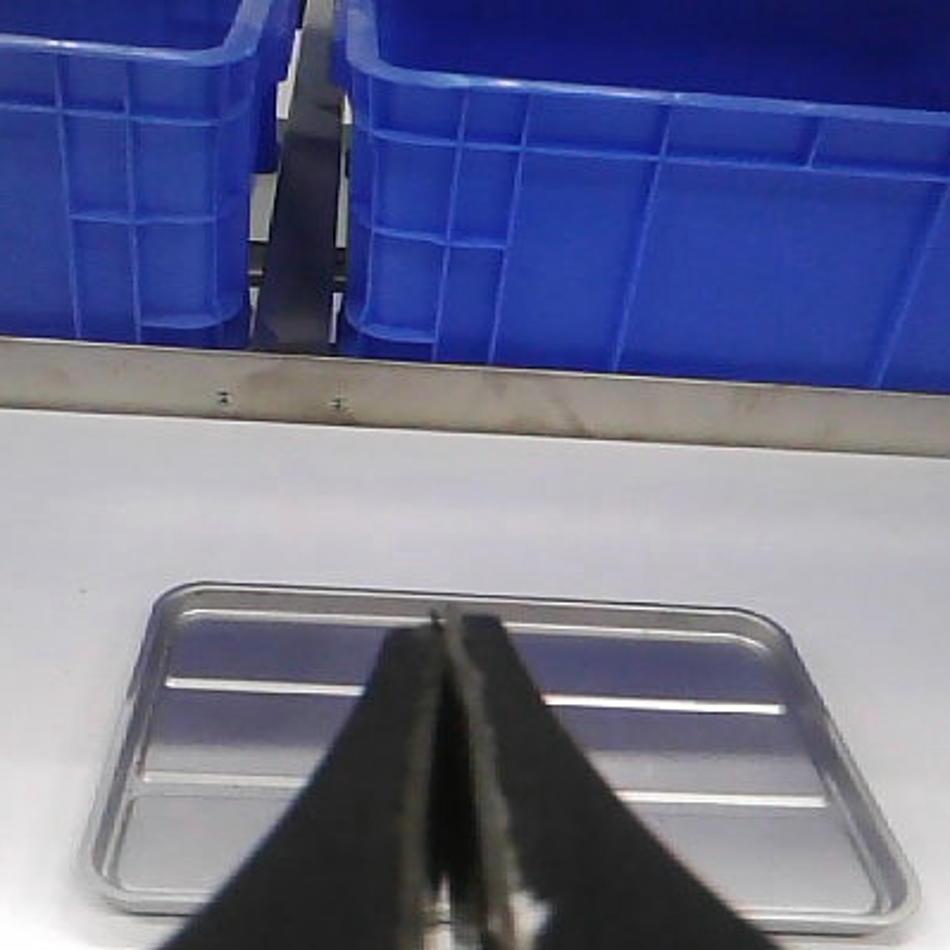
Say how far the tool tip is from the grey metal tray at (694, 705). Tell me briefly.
approx 32.2 cm

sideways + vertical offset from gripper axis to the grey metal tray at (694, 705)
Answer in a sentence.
Move 9.0 cm to the right and 17.8 cm down.

